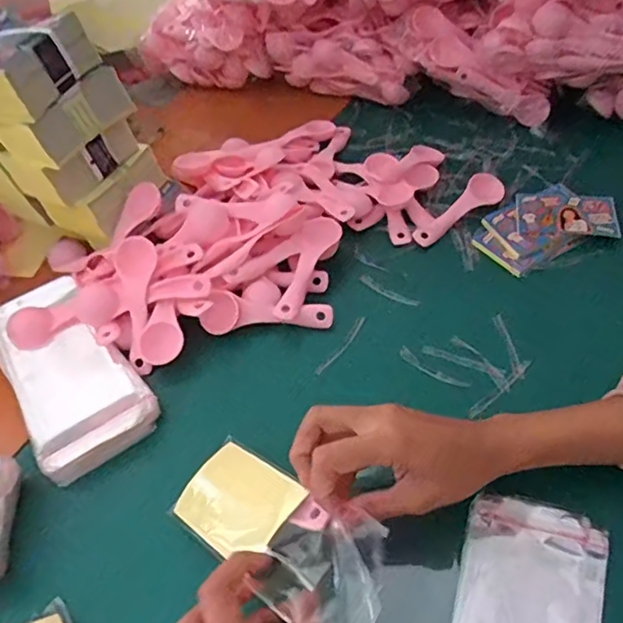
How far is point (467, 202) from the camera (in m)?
0.540
